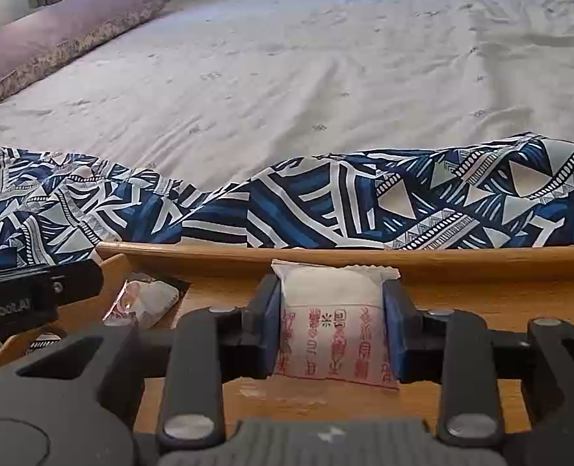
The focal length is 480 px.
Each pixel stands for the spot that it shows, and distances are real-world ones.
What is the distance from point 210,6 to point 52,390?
1344mm

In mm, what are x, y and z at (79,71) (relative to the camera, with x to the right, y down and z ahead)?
(-471, -343, 973)

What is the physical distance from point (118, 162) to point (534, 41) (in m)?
0.532

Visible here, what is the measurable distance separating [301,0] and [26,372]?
1.080 meters

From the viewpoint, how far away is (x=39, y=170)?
1.760 ft

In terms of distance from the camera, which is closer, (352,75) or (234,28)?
(352,75)

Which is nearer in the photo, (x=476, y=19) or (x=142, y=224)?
(x=142, y=224)

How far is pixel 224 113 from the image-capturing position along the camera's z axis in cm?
55.0

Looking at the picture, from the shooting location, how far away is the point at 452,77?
48.9cm

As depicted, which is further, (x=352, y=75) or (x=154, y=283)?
(x=352, y=75)

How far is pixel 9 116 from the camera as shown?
82.6 centimetres

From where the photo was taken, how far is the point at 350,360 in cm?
12.3

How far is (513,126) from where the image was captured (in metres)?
0.381

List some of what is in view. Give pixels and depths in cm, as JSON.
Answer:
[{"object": "patterned cloth", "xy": [469, 198], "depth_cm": 31.0}, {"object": "white packet", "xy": [333, 329], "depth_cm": 12.5}]

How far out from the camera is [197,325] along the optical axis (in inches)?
3.62

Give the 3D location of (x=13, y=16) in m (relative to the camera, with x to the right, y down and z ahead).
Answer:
(-0.903, -0.657, 1.275)

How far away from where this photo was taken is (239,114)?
54.0 centimetres

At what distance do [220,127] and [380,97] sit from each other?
0.580 ft
